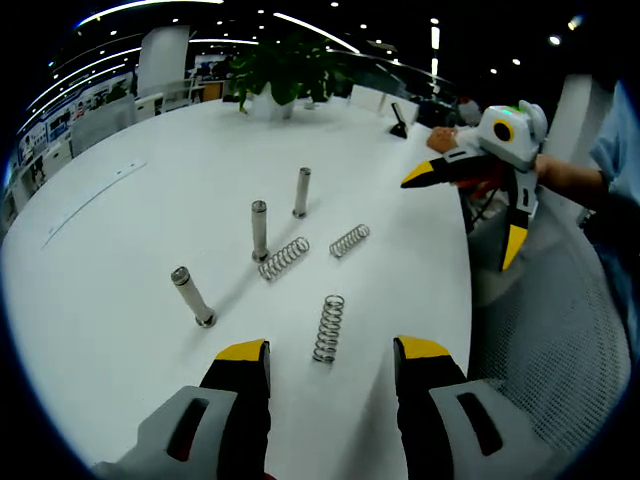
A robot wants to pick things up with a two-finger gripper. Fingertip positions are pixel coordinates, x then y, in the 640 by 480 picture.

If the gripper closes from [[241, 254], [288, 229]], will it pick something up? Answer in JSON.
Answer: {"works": true}

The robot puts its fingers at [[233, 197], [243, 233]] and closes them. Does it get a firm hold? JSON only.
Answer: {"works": false, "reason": "finger_hits_object"}

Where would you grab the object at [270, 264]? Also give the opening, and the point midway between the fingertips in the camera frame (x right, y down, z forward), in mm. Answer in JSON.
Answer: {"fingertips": [[240, 255], [288, 226]], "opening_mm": 51, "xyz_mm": [-52, -3, 169]}

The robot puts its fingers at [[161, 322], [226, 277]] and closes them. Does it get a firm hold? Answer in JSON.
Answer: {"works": true}

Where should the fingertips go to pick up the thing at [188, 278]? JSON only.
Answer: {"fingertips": [[175, 329], [212, 276]]}

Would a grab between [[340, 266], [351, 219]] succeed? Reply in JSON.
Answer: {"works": false, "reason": "slips"}

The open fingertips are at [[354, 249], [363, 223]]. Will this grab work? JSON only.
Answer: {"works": false, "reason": "slips"}

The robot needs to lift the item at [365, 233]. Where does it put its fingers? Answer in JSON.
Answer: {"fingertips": [[342, 223], [377, 247]]}

